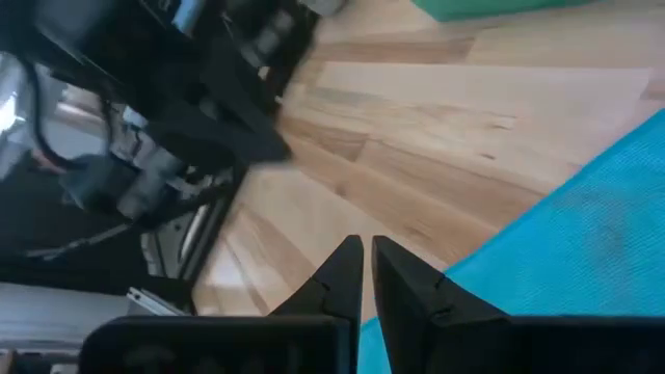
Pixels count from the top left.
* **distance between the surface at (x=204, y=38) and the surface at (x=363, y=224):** 225 millimeters
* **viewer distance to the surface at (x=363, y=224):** 353 millimeters
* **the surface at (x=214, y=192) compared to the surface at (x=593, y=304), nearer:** the surface at (x=593, y=304)
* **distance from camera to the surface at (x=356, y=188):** 381 millimeters
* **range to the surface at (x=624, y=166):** 198 millimeters
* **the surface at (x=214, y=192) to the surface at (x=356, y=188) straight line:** 397 millimeters
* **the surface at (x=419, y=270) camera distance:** 78 millimeters
